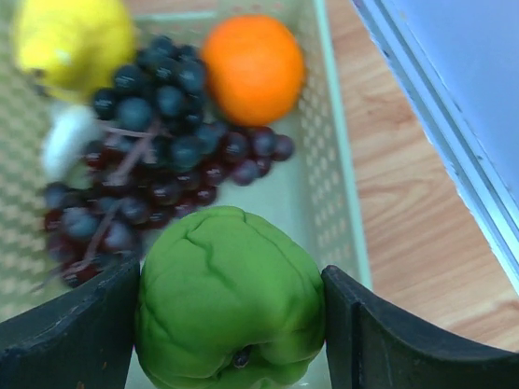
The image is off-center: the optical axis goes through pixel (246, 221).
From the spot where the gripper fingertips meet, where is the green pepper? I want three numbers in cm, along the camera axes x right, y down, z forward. (0.1, 0.9, -3.8)
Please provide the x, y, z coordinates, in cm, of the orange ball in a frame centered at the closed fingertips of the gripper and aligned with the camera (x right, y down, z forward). (0.9, -12.4, 10.2)
